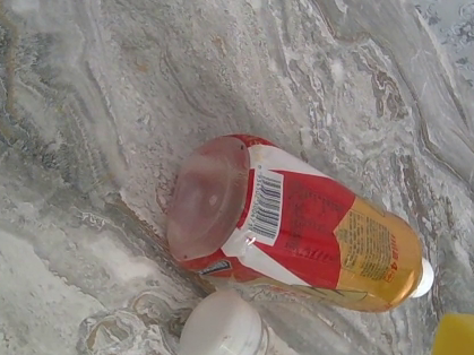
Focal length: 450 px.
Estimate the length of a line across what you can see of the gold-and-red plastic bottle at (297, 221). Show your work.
Actual size: about 14.7 cm
Edge pixels: (173, 196), (421, 246)
Apparent size = sqrt((421 - 173)^2 + (246 - 196)^2) = 253 px
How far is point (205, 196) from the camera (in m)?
0.21
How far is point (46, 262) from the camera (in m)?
0.20
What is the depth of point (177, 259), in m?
0.22
